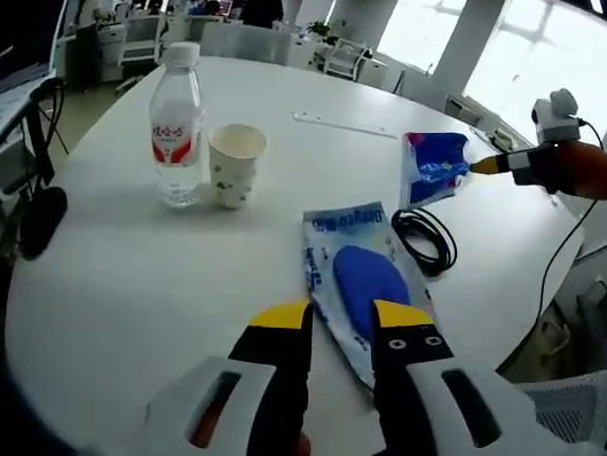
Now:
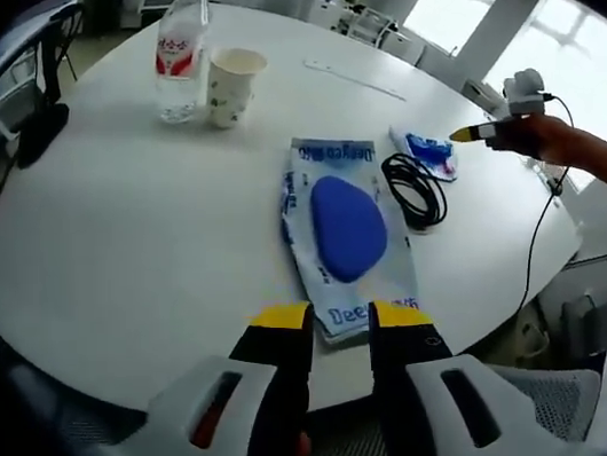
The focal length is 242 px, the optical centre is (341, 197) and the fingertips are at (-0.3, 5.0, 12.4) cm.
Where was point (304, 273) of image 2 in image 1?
[345, 348]
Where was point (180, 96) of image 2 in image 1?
[182, 180]
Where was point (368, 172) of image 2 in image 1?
[380, 233]
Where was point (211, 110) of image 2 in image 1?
[217, 192]
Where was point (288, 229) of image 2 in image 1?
[320, 308]
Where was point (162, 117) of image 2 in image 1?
[165, 201]
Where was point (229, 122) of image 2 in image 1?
[238, 202]
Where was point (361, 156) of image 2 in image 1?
[372, 218]
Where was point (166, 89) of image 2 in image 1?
[167, 174]
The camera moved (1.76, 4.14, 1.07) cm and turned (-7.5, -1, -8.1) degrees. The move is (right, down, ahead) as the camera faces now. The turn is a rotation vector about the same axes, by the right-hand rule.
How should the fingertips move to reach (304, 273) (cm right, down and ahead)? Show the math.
Same point in image 1: (345, 348)
Lens distortion: too large to triangulate
Estimated depth ≈ 17.8 cm
Right of the camera ≈ -2.9 cm
Down from the camera ≈ 5.8 cm
From the fingertips = (right, down, depth) - fingertips = (-2.9, 5.8, 17.8) - (-0.3, 5.0, 12.4) = (-2.6, 0.8, 5.4) cm
If I closed now, would that point be between the fingertips? no
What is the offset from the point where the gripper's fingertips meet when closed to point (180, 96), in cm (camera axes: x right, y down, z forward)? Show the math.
Same point in image 1: (182, 180)
Lens distortion: too large to triangulate
Estimated depth ≈ 19.9 cm
Right of the camera ≈ -17.2 cm
Down from the camera ≈ -10.7 cm
From the fingertips = (right, down, depth) - fingertips = (-17.2, -10.7, 19.9) - (-0.3, 5.0, 12.4) = (-16.9, -15.7, 7.5) cm
If I closed now, would that point be between the fingertips? no
